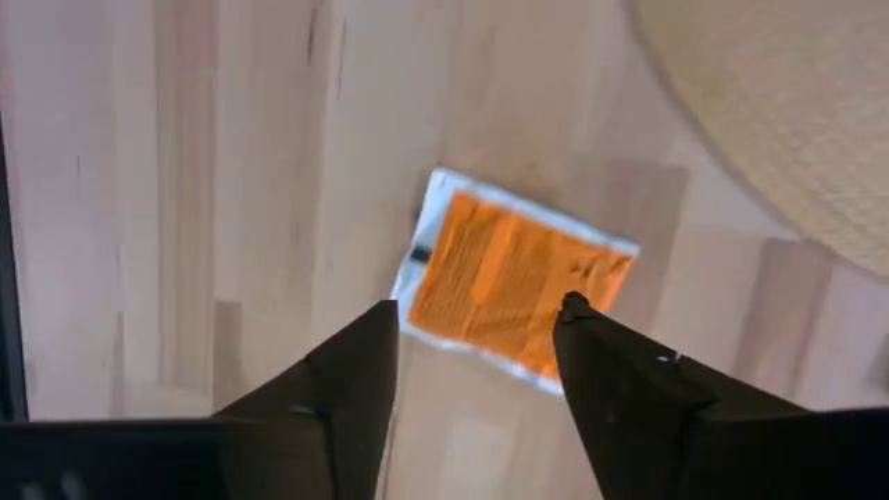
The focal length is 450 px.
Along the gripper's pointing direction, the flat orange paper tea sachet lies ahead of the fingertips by 5.6 centimeters.
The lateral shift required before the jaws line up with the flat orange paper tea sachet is 1.6 centimeters right.
